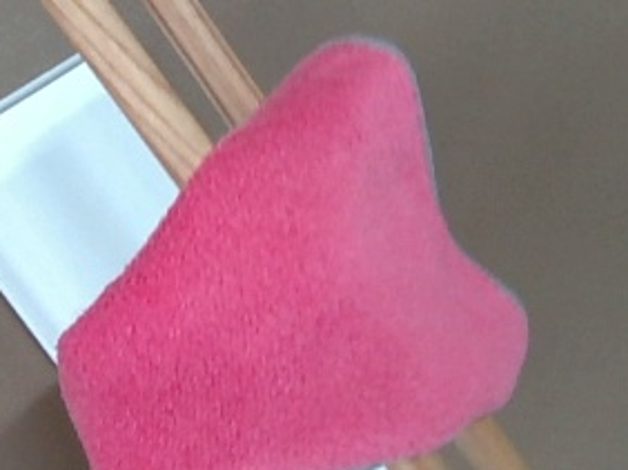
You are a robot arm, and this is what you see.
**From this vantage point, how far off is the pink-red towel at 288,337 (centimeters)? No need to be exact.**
roughly 21 centimeters

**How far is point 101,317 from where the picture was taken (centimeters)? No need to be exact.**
roughly 22 centimeters

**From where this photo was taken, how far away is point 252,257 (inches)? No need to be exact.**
roughly 8 inches

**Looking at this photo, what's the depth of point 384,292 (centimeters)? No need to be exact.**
roughly 23 centimeters

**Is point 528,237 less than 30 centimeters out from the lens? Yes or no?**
no

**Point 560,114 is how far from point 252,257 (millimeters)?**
roughly 317 millimeters

